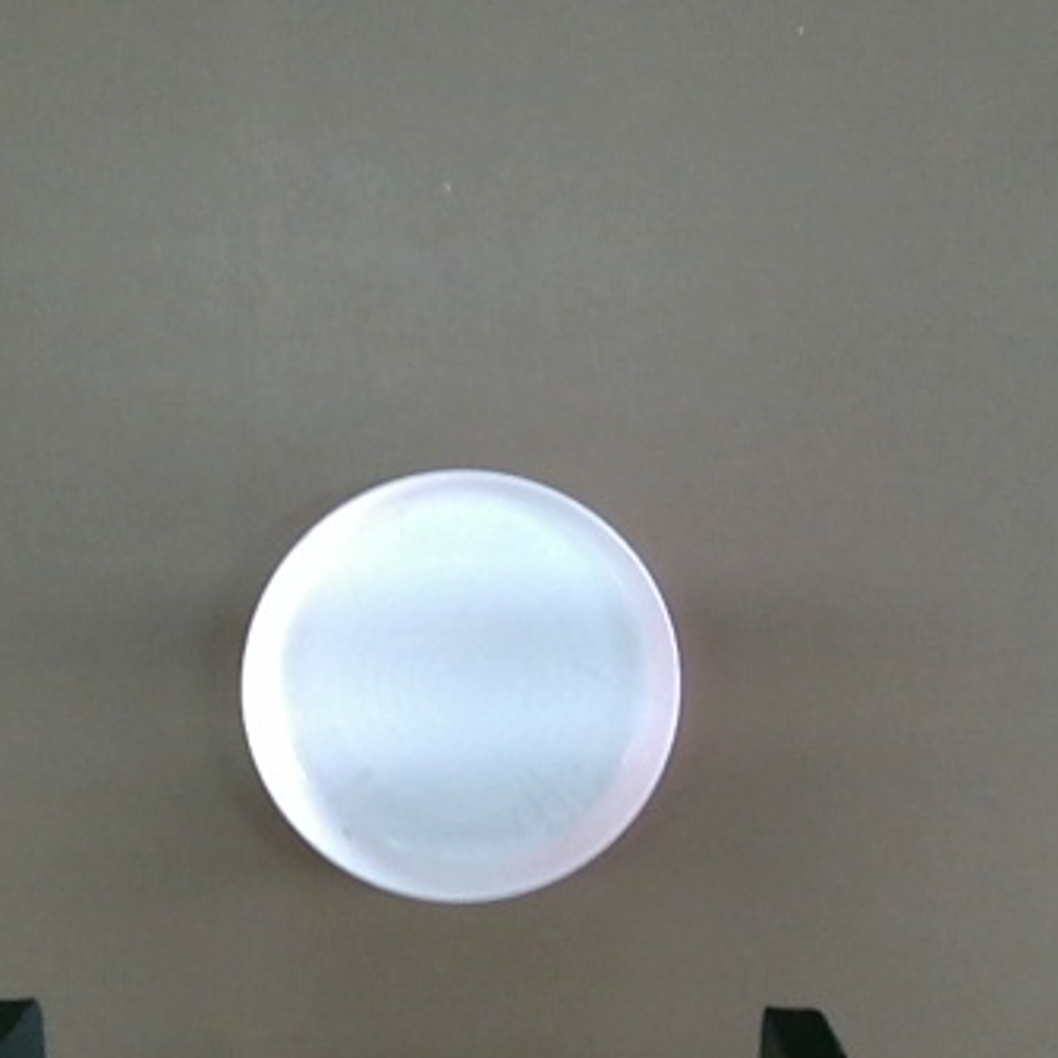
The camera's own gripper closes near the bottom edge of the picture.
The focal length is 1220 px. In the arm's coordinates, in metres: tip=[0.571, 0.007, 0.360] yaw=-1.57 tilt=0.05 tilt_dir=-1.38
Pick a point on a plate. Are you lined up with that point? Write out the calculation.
Plate: pixel (464, 681)
Spot straight below the gripper: (419, 643)
Error right in the image ≈ 0.020 m
Error up in the image ≈ -0.017 m
Image right, in the arm's axes = (cos(yaw), sin(yaw)) = (cos(-1.57), sin(-1.57)) = (0.001, -1.000)
Image up, in the arm's axes = (-sin(yaw), cos(yaw)) = (1.000, 0.001)
Move = error right × image right + error up × image up = 0.020 × (0.001, -1.000) + (-0.017) × (1.000, 0.001) = (-0.017, -0.020) m
Target = tip + move = (0.571, 0.007) + (-0.017, -0.020) = (0.554, -0.013) m
Length of the move = √((-0.017)² + (-0.020)²) = 0.026 m
Lined up (within 0.02 m)? 0.026 ≥ 0.02, so no
